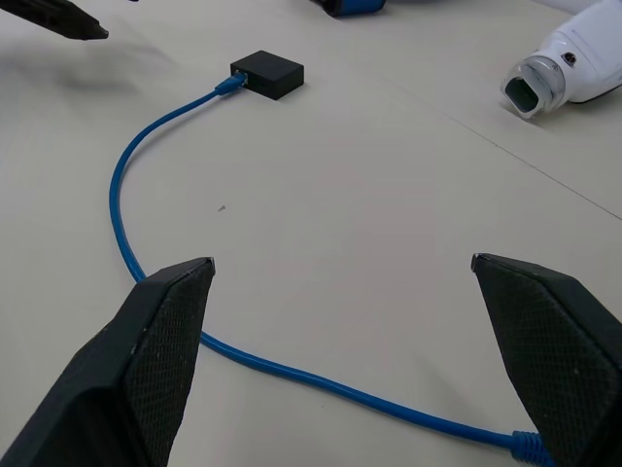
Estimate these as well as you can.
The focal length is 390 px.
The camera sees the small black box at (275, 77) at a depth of 32.7 cm.
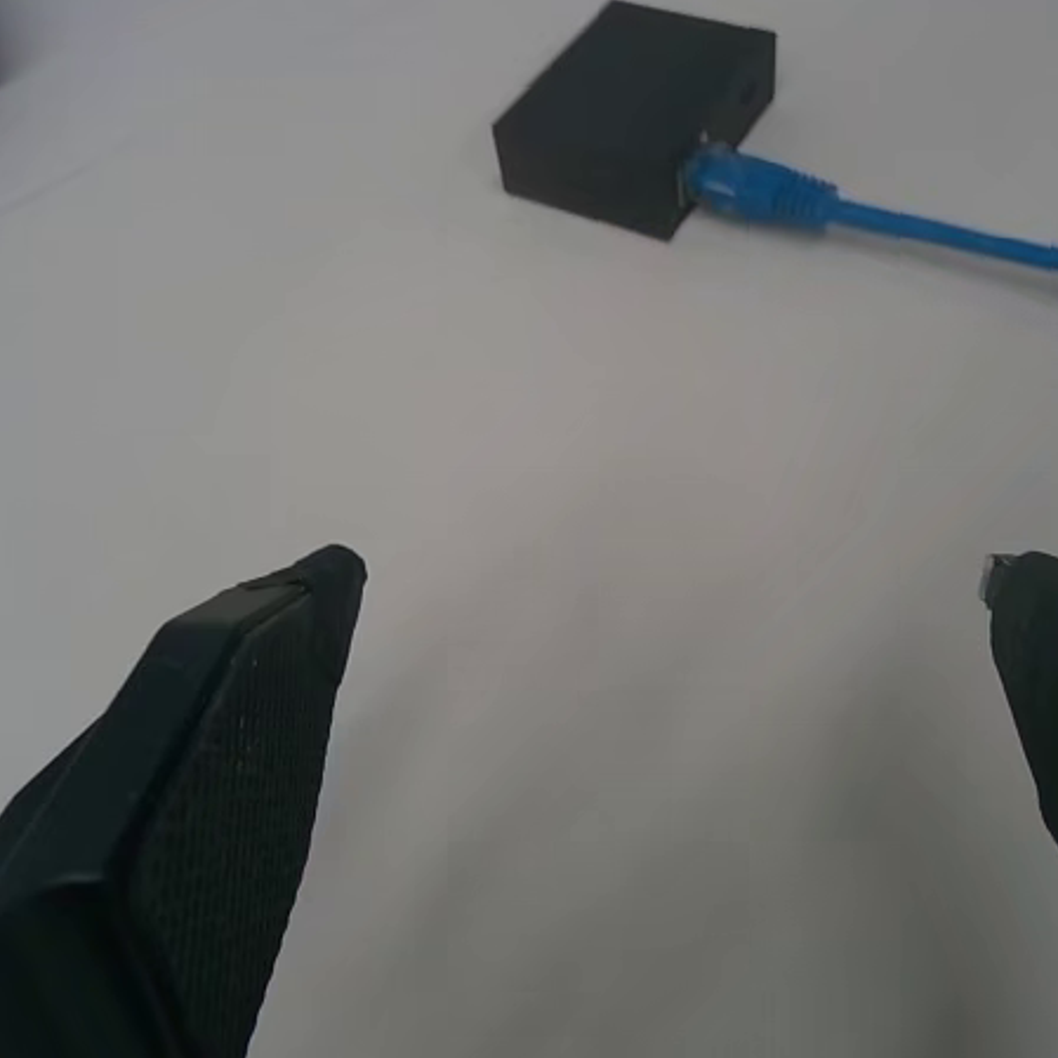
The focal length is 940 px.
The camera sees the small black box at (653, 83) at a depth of 21.8 cm.
